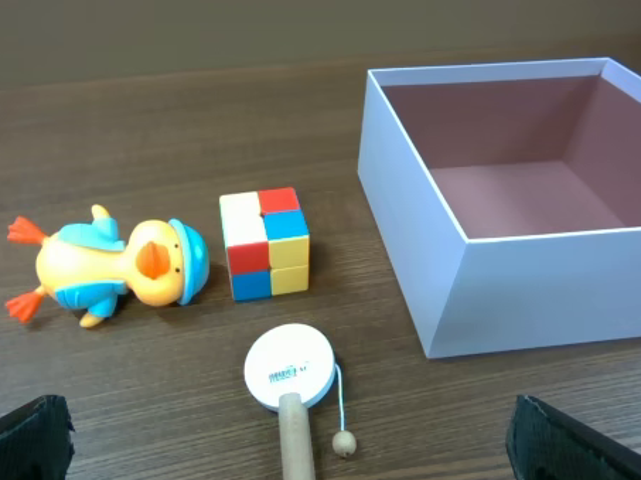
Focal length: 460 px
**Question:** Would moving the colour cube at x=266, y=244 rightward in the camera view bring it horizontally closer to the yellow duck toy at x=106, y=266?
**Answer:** no

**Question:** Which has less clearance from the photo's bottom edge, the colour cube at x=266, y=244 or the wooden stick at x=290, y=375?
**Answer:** the wooden stick

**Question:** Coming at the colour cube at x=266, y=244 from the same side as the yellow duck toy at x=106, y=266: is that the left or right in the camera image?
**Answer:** left

